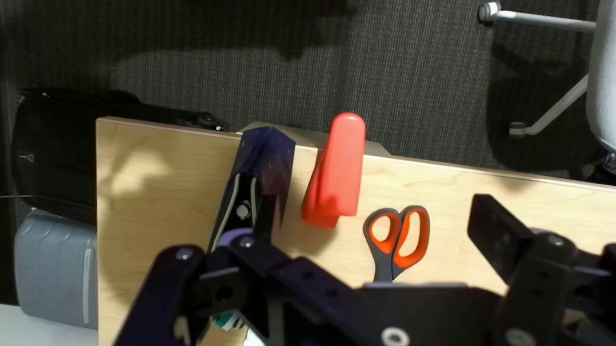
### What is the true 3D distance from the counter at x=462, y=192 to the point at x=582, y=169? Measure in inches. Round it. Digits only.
39

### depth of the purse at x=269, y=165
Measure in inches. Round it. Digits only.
12

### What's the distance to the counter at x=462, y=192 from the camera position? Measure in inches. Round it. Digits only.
16

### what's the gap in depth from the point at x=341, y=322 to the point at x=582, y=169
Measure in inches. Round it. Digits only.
41

